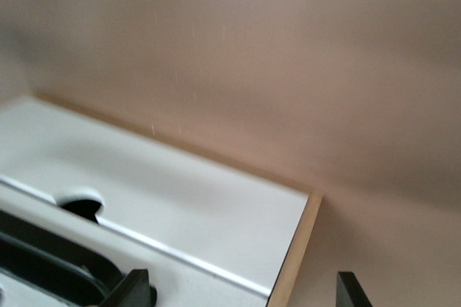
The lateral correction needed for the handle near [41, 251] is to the left.
